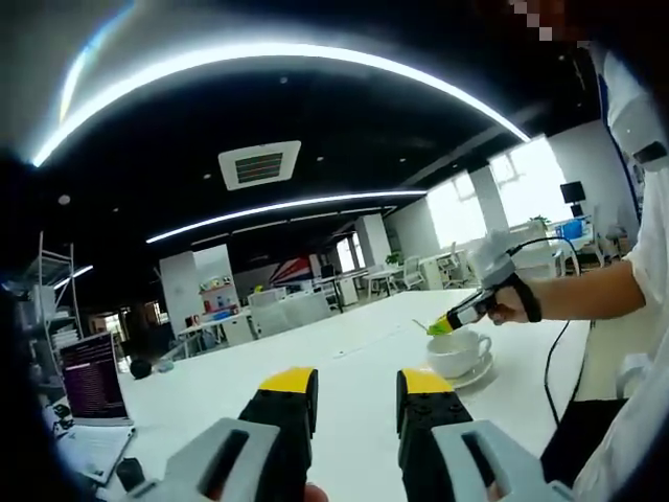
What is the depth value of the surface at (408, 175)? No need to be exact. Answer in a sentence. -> The camera is separated from the surface at (408, 175) by 170 inches.
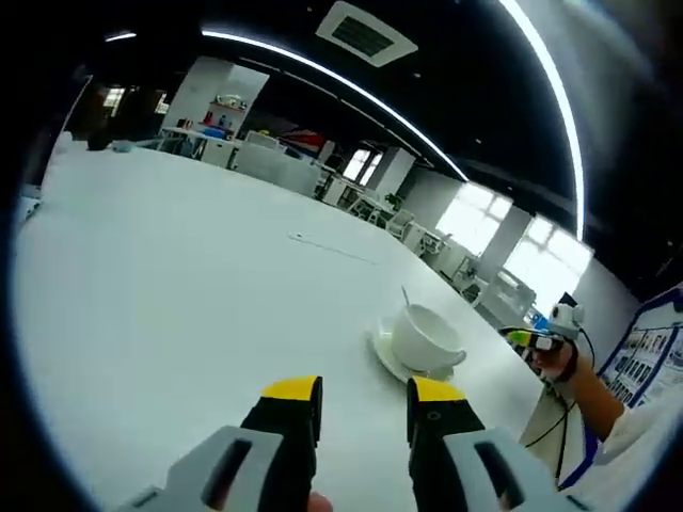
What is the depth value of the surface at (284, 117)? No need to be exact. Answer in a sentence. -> The camera is separated from the surface at (284, 117) by 162 inches.
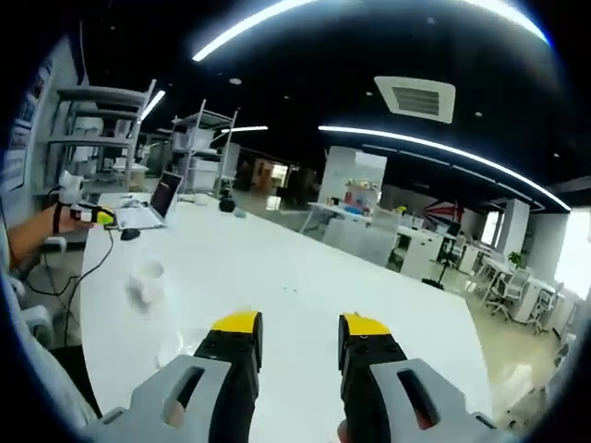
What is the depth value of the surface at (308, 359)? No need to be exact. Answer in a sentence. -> The camera is separated from the surface at (308, 359) by 13 inches.
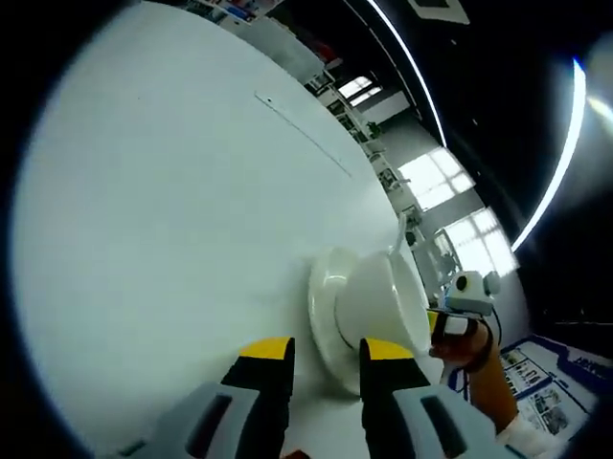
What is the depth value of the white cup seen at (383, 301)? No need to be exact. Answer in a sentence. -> The camera is separated from the white cup seen at (383, 301) by 5 inches.
